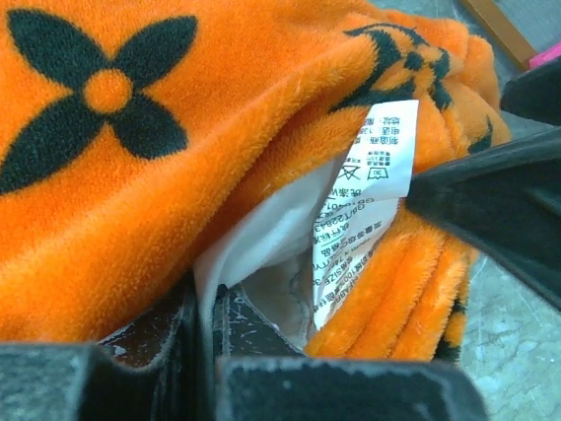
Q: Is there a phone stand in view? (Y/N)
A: N
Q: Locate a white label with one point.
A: x=380, y=160
